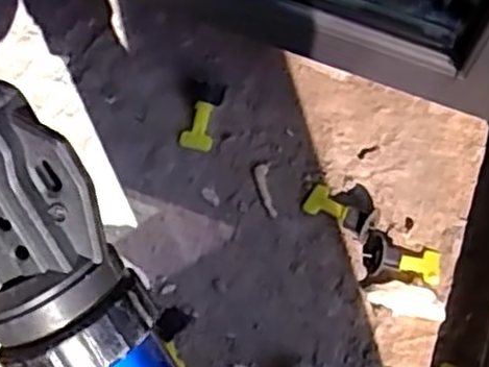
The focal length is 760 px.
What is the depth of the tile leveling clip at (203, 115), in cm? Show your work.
Edges: (207, 81), (194, 150)
True size: about 6.1 cm
Apparent size = sqrt((207 - 194)^2 + (150 - 81)^2) = 70 px
Depth = focal length * true size / apparent size = 760 * 6.1 / 70 = 66.2 cm
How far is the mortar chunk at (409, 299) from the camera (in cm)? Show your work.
Edges: (365, 290), (445, 309)
True size: about 6.6 cm
Apparent size = sqrt((445 - 365)^2 + (309 - 290)^2) = 82 px
Depth = focal length * true size / apparent size = 760 * 6.6 / 82 = 61.2 cm
